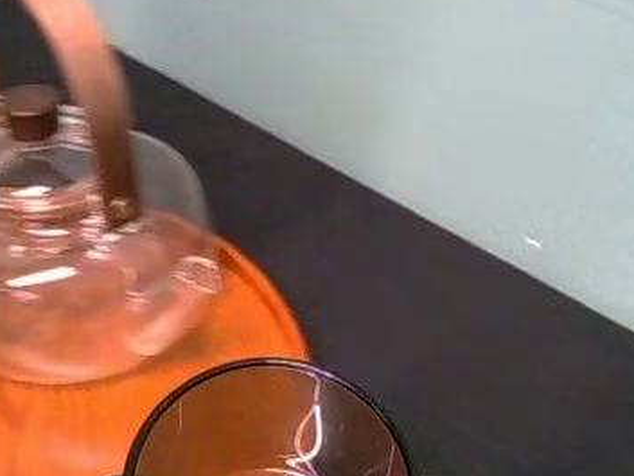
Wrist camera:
Q: how far between the point at (246, 214) and the tray near (24, 439)
A: 19.9 centimeters
Q: how far between the point at (505, 255) and the point at (440, 47)
A: 12.5 centimeters
Q: how far between the point at (153, 266) and the point at (349, 70)
A: 21.1 centimeters
Q: how far between the point at (308, 245) and the point at (354, 72)
A: 11.3 centimeters
Q: Find the depth of the point at (349, 70).
A: 45.3 centimeters
